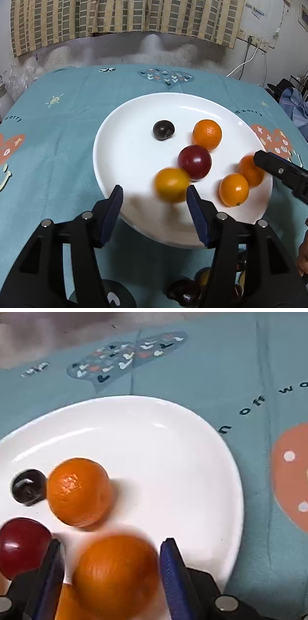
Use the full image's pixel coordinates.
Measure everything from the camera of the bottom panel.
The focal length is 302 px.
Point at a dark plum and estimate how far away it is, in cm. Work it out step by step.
Pixel: (29, 485)
Edge pixels: (28, 469), (28, 506)
Size in the image = 506 − 469 = 37 px
Actual size ≈ 3.0 cm
Depth = focal length × actual size / size in the image = 302 × 3.0 / 37 = 24.5 cm
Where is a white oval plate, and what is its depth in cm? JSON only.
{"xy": [182, 455], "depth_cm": 20.9}
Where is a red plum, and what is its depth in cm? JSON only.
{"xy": [23, 548], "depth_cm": 17.3}
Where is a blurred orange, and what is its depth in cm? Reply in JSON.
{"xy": [117, 578], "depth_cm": 12.4}
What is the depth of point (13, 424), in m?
0.37
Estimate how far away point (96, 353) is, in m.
0.41
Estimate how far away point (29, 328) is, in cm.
95.3
